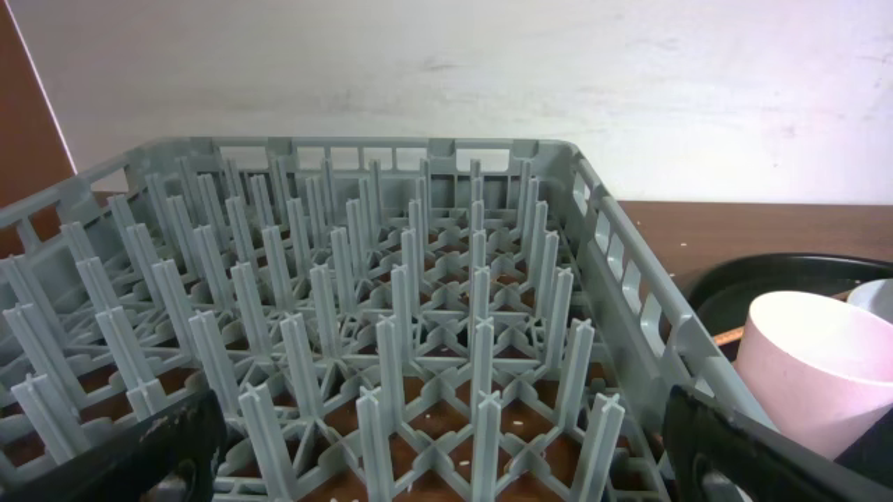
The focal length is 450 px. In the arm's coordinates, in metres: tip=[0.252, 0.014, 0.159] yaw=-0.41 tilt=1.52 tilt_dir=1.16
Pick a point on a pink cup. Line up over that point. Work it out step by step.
Pink cup: at (816, 395)
Spot straight below the gripper: below the image
Offset right in the image ≈ 0.190 m
Offset up in the image ≈ 0.097 m
Image right, in the arm's axes = (cos(yaw), sin(yaw)) = (cos(-0.41), sin(-0.41)) = (0.917, -0.399)
Image up, in the arm's axes = (-sin(yaw), cos(yaw)) = (0.399, 0.917)
Move = offset right × image right + offset up × image up = 0.190 × (0.917, -0.399) + 0.097 × (0.399, 0.917) = (0.213, 0.013) m
Goal = tip + move = (0.252, 0.014) + (0.213, 0.013) = (0.465, 0.027) m
Distance to move = √(0.213² + 0.013²) = 0.213 m
Lined up to begin with (within 0.02 m)? 0.213 ≥ 0.02, so no
